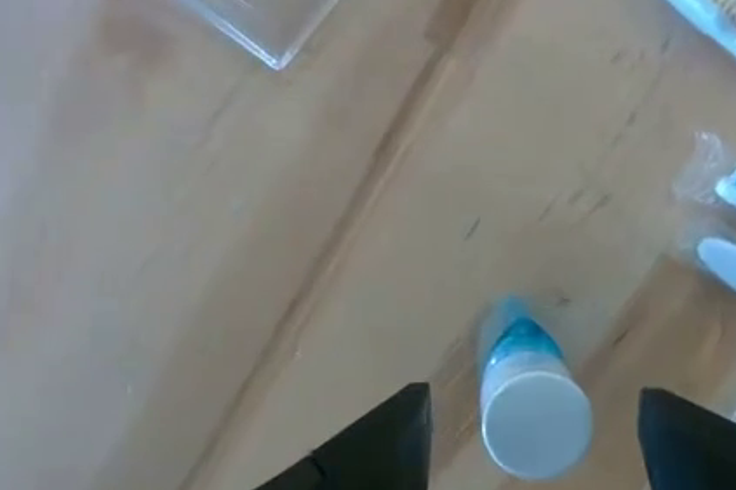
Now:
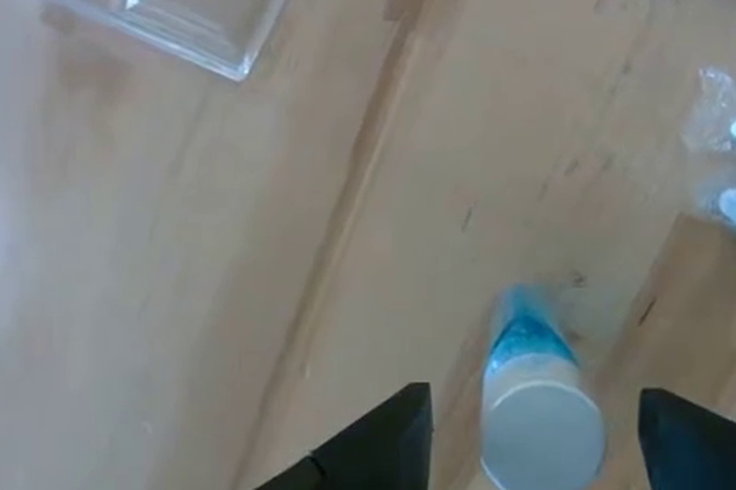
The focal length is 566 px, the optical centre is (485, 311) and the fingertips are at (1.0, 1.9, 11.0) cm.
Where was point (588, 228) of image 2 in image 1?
[580, 255]
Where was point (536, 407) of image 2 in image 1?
[535, 395]
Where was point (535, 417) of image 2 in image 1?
[533, 404]
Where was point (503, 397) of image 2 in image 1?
[506, 384]
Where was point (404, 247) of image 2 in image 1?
[408, 251]
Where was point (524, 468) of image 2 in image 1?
[520, 447]
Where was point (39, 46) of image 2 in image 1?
[86, 6]
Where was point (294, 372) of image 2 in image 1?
[280, 360]
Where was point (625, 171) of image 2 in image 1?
[620, 208]
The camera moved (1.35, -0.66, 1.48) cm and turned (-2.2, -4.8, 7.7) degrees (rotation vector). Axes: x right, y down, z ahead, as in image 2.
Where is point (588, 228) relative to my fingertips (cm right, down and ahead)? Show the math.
Match in image 1: (580, 255)
Lens distortion: small
Corrected for the turn = (580, 255) rotated by (2.2, 4.8, -7.7) degrees = (620, 216)
Disparity in x = 620 − 588 = 32 px
Pixels from centre = 620 − 485 = 135 px
Depth = (focal length × move right − pixels from centre × move ahead) / disparity = (566 × 1.35 − 135 × 1.48) / 32 = (764.1 − 199.8) / 32 = 564.3 / 32 = 17.6 cm
Right of the camera = (x − centre x) × depth / focal length = (588 − 485) × 17.6 / 566 = 3.2 cm
Down from the camera = (y − centre y) × depth / focal length = (228 − 311) × 17.6 / 566 = -2.6 cm
Offset = (right, down, depth) − fingertips = (3.2, -2.6, 17.6) − (1.0, 1.9, 11.0) = (2.2, -4.5, 6.6) cm
If I closed now, would that point be between the fingertips? no
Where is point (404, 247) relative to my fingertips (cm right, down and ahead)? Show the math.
Match in image 1: (408, 251)
Lens distortion: small
Corrected for the turn = (408, 251) rotated by (2.2, 4.8, -7.7) degrees = (447, 237)
Disparity in x = 447 − 404 = 43 px
Pixels from centre = 447 − 485 = -38 px
Depth = (focal length × move right − pixels from centre × move ahead) / disparity = (566 × 1.35 − (-38) × 1.48) / 43 = (764.1 − (-56.24)) / 43 = 820.34 / 43 = 19.1 cm
Right of the camera = (x − centre x) × depth / focal length = (404 − 485) × 19.1 / 566 = -2.7 cm
Down from the camera = (y − centre y) × depth / focal length = (247 − 311) × 19.1 / 566 = -2.2 cm
Offset = (right, down, depth) − fingertips = (-2.7, -2.2, 19.1) − (1.0, 1.9, 11.0) = (-3.7, -4.1, 8.1) cm
If I closed now, would that point be between the fingertips? no
